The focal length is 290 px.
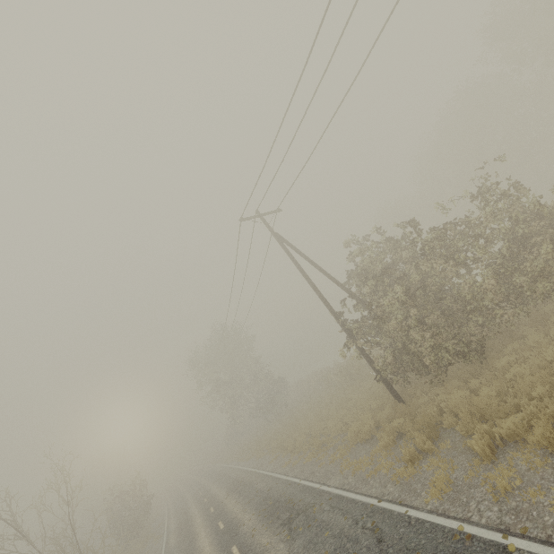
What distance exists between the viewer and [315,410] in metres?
25.5

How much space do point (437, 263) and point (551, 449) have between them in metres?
6.91

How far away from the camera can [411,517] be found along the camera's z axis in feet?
21.7

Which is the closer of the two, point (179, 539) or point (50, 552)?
point (50, 552)

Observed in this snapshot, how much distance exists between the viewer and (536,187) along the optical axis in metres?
34.5

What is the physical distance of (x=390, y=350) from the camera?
42.2 feet

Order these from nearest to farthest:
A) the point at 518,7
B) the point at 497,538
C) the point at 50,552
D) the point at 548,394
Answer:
the point at 497,538 → the point at 548,394 → the point at 50,552 → the point at 518,7

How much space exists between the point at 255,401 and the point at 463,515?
110 feet

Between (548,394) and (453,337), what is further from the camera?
(453,337)

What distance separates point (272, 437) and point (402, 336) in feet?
64.0

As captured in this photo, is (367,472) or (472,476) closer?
(472,476)

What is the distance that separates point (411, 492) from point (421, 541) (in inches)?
75.9

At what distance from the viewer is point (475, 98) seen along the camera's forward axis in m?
32.1

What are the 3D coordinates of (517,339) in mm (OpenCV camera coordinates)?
(9187, 2389, 10940)

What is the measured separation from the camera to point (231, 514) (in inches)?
609

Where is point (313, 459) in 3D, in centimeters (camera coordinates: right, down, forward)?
(193, 967, 1506)

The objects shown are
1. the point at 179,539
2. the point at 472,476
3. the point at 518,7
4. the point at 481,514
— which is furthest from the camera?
the point at 518,7

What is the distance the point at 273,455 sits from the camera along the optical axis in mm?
21660

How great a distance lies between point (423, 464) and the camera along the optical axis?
27.3ft

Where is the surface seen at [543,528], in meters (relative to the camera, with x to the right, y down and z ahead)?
(4.38, 4.13, 4.66)

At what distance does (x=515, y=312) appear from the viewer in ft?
32.6
